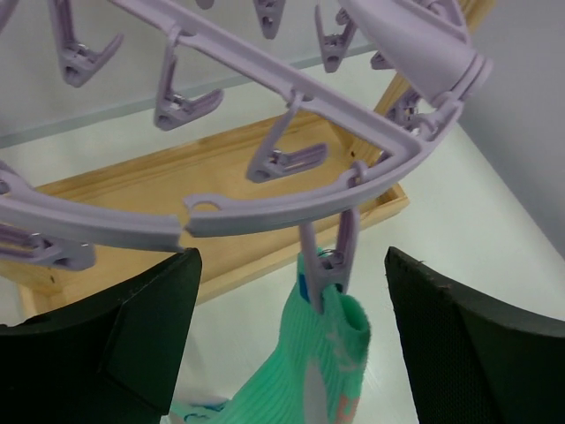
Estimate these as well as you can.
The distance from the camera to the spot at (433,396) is 3.8 inches.
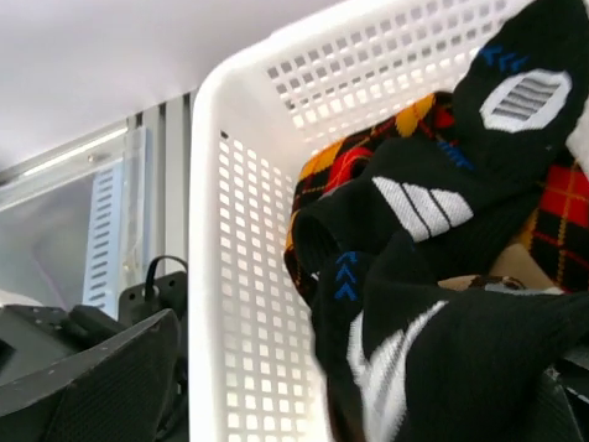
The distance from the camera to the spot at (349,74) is 13.7 inches.
